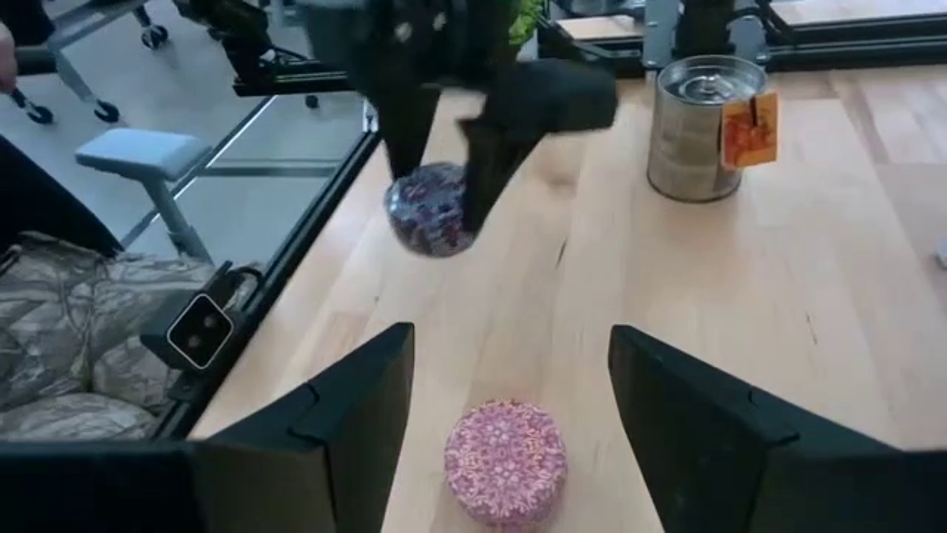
The silver tin at (705, 80) has a depth from the camera of 354 millimeters.
Compared with the fingertips, the silver tin at (705, 80) sits off to the side by 161 millimeters right.
